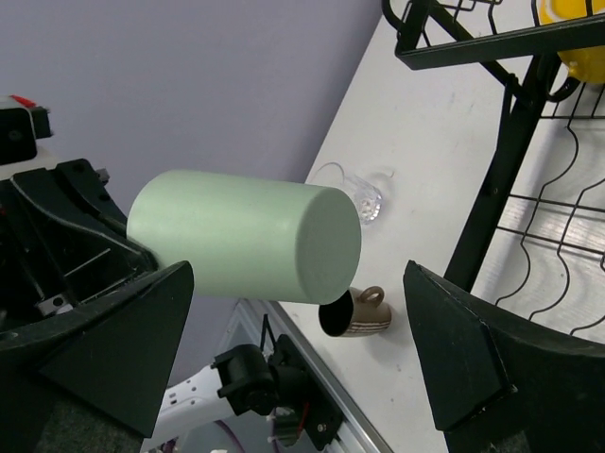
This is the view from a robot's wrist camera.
Compared with the fingertips, the dark brownish mug located at (360, 313) sits off to the side by 6.7 cm right.
The side offset from the fingertips to the yellow mug located at (584, 63) works out to 25.7 cm right.
Measured against the claw, the green tumbler lies left.
Ignoring sideways offset, the yellow mug located at (584, 63) is ahead of the fingertips along the approach axis by 25.3 cm.
